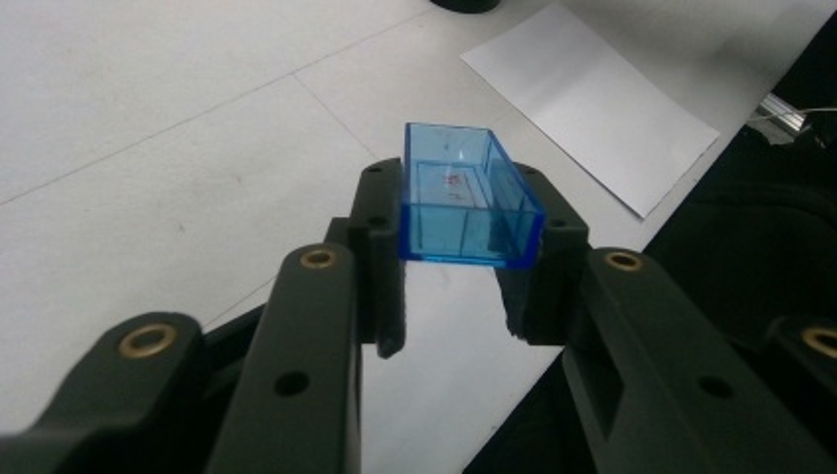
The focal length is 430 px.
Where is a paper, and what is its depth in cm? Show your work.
Location: (620, 127)
Endpoints: (510, 30), (680, 175)
Span in the image = sqrt((680 - 510)^2 + (175 - 30)^2) = 223 px
True span ≈ 14.5 cm
Distance = focal length * true span / span in the image = 430 * 14.5 / 223 = 28.0 cm
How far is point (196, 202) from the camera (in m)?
0.189
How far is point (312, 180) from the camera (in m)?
0.206
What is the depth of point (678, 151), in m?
0.269
